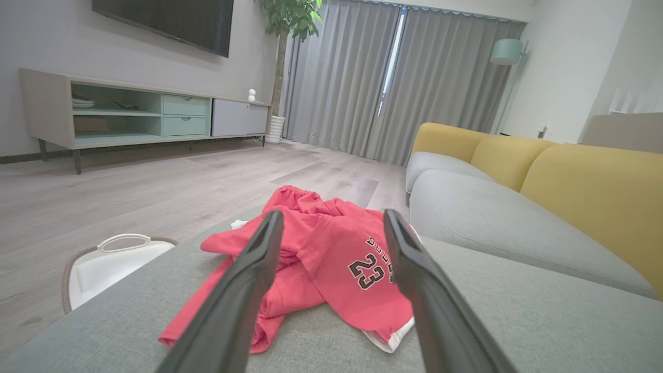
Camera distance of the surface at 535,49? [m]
Depth: 2.464 meters.
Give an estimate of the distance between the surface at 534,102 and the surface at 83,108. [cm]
Best guess: 337.1 centimeters.
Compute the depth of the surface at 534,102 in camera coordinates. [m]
2.226 meters.
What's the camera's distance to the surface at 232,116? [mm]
2322 millimeters or so.
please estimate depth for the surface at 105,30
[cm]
About 149.3 centimeters.
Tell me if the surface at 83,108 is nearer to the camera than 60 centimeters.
No
